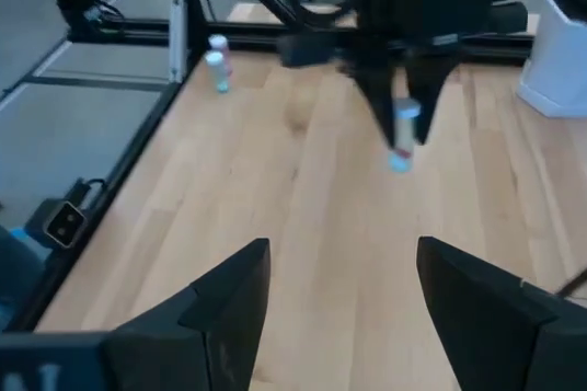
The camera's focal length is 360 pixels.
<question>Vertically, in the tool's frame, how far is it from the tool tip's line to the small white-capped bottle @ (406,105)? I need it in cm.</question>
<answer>up: 2.0 centimeters</answer>
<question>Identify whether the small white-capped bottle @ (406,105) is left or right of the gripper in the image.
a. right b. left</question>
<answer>a.</answer>
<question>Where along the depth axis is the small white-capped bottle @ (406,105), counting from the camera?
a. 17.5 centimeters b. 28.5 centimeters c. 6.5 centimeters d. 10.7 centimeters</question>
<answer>b.</answer>
